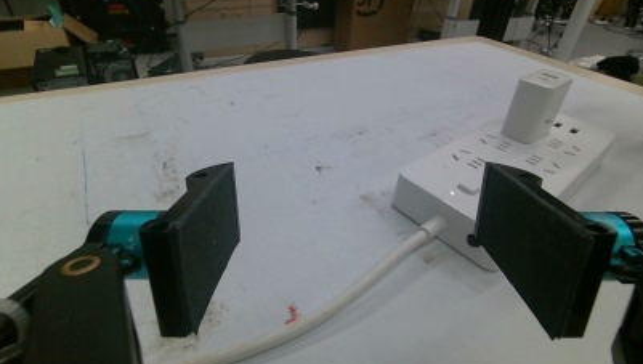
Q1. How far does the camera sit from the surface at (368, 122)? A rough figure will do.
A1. Approx. 366 millimeters

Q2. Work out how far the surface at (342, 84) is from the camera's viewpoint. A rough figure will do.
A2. Approx. 449 millimeters

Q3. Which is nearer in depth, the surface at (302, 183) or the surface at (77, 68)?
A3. The surface at (302, 183)

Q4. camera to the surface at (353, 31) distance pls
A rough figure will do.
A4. Approx. 2486 millimeters

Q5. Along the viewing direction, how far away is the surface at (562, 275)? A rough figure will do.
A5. Approx. 73 millimeters

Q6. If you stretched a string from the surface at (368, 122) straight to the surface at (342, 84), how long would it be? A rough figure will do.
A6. Approx. 107 millimeters

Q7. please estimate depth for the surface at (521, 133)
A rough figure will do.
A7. Approx. 285 millimeters

